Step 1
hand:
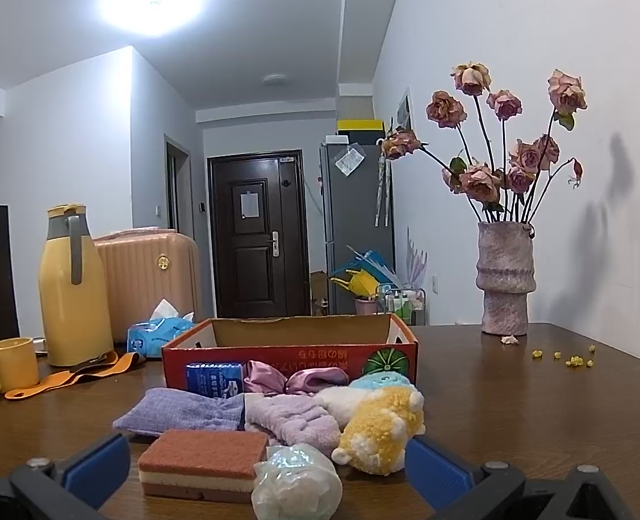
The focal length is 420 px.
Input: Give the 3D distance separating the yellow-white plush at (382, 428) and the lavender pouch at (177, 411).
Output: 0.21 meters
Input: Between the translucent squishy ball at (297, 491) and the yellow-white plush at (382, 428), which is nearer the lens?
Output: the translucent squishy ball
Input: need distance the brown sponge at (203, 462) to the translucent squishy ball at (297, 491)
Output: 0.09 meters
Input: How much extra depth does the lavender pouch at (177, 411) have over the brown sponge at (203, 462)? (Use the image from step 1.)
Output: 0.10 meters
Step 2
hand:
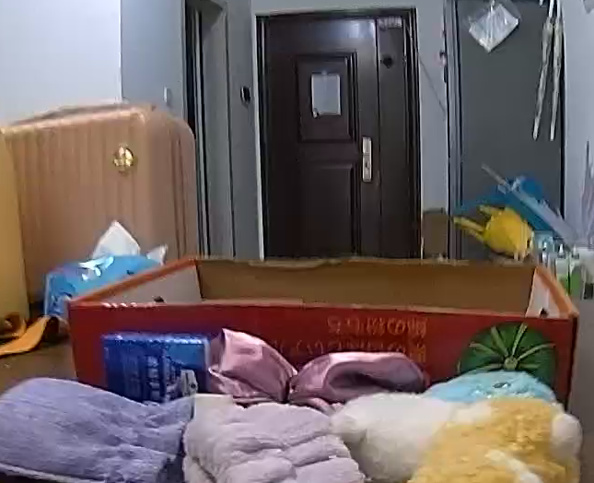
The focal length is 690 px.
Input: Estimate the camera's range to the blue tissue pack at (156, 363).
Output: 0.41 meters
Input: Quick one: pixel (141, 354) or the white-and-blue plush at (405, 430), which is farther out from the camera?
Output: pixel (141, 354)
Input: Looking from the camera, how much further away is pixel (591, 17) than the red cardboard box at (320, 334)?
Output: 1.99 meters
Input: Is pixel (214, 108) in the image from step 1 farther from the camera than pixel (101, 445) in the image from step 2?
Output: yes
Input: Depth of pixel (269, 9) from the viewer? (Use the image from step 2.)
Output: 5.13 meters
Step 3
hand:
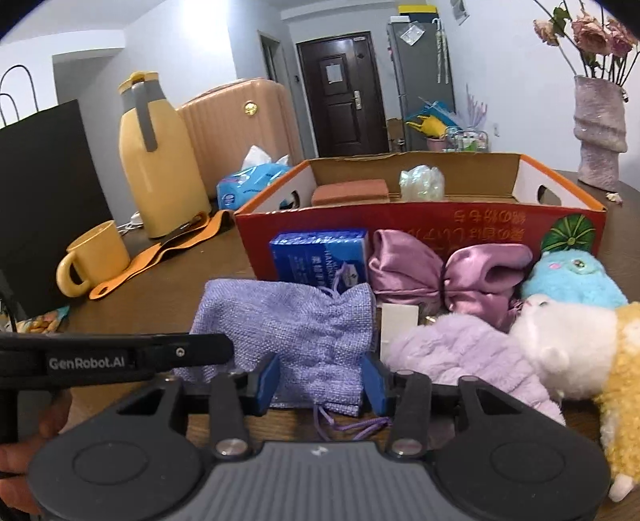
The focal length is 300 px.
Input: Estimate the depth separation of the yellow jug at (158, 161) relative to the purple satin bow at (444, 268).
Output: 0.23 meters
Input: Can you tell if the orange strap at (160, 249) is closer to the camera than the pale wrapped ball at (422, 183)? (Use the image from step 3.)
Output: no
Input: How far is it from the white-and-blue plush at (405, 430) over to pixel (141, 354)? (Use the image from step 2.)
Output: 0.19 meters
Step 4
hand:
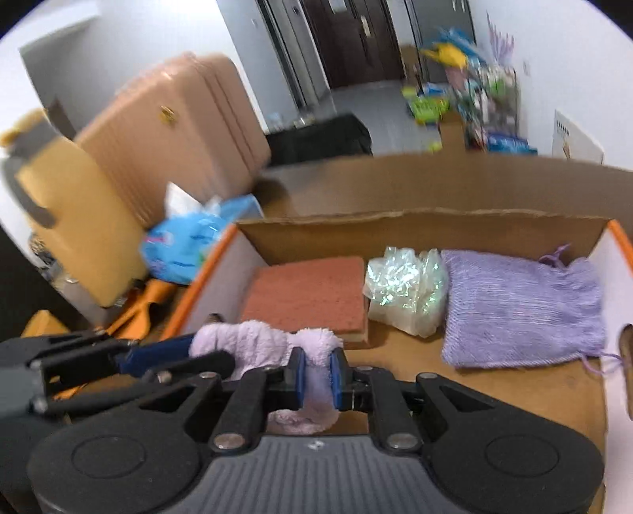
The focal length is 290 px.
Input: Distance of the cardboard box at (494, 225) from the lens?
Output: 0.18 meters
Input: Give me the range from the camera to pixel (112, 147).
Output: 0.33 meters
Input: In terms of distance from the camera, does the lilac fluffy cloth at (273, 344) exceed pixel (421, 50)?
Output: no
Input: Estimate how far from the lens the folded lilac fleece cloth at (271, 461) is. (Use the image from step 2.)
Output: 0.25 meters
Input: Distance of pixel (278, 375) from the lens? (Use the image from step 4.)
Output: 0.10 meters
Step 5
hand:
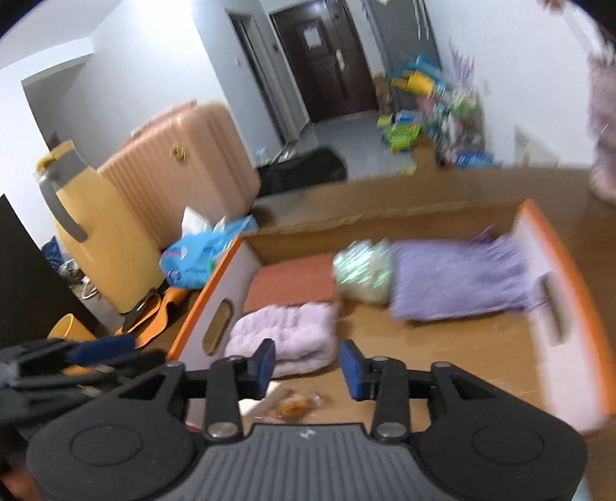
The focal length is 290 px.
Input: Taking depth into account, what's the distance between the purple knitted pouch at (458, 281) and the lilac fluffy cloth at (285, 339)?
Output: 0.16 meters
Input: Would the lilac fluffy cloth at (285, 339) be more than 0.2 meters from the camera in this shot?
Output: yes
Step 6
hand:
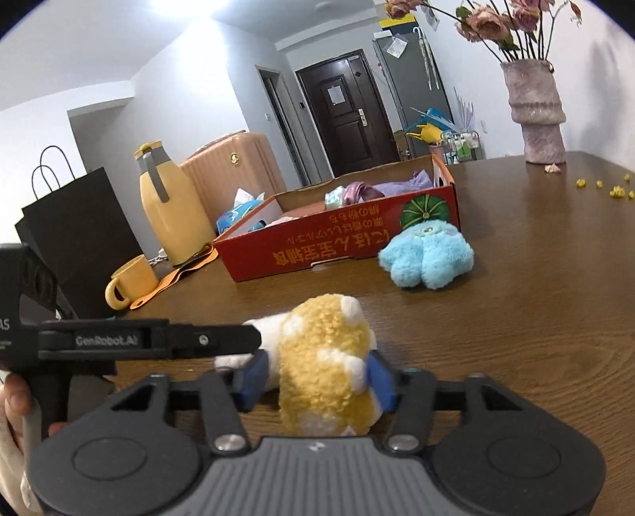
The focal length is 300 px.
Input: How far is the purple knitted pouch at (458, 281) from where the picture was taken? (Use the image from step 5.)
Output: 0.24 meters
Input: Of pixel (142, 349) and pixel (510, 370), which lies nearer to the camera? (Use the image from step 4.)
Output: pixel (142, 349)
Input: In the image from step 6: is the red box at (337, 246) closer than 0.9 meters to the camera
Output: yes
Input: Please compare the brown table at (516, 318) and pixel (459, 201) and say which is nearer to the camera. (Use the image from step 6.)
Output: the brown table at (516, 318)
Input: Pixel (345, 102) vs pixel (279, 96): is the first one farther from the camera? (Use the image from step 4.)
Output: yes
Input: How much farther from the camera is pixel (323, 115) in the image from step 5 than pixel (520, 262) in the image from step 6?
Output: 3.90 meters
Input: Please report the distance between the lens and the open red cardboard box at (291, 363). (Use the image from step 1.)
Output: 0.51 meters
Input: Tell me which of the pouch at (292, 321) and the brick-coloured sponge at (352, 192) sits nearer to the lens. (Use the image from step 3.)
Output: the pouch
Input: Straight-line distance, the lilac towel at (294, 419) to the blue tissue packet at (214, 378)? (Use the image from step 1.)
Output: 0.17 meters
